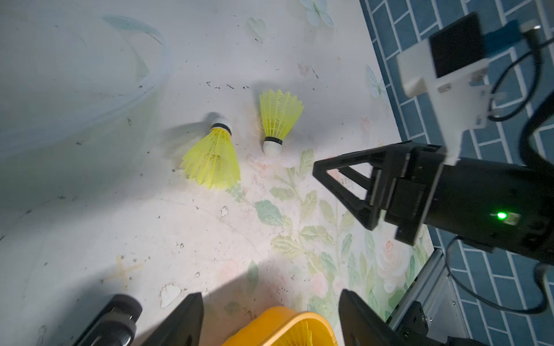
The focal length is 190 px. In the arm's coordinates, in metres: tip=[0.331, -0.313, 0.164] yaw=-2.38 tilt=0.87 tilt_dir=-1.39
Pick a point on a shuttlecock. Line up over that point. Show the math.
Shuttlecock: at (287, 109)
Where the gripper would land: (198, 258)
Error right in the image ≈ 0.098 m
Error up in the image ≈ 0.186 m
Image right, in the arm's axes = (cos(yaw), sin(yaw)) = (cos(-2.38), sin(-2.38)) = (-0.724, -0.690)
Image up, in the arm's axes = (-sin(yaw), cos(yaw)) = (0.690, -0.724)
Move = error right × image right + error up × image up = 0.098 × (-0.724, -0.690) + 0.186 × (0.690, -0.724) = (0.057, -0.202) m
Target = tip + move = (0.331, -0.313) + (0.057, -0.202) = (0.388, -0.515) m
Length of the move = √(0.057² + (-0.202)²) = 0.210 m
Already lined up (within 0.02 m)? 0.210 ≥ 0.02, so no
